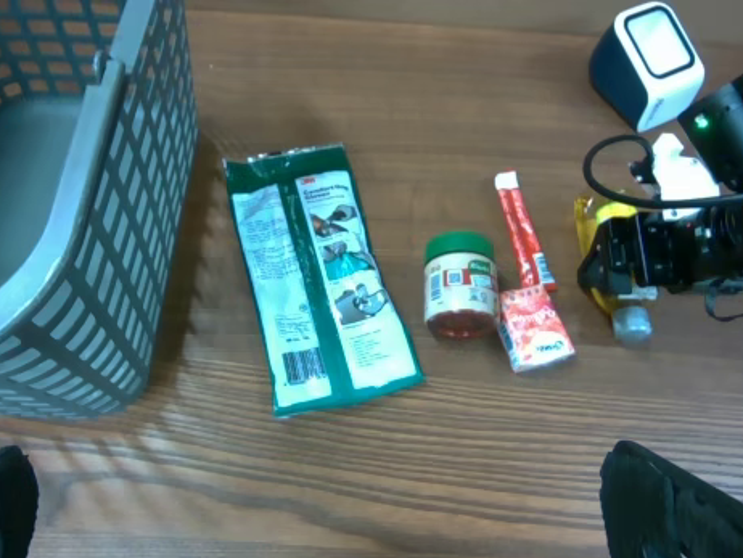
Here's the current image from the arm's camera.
The side of the image the bottle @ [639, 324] must move toward to reach the barcode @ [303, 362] is the left.
Measured against the teal packet, the bottle falls to the right in the image.
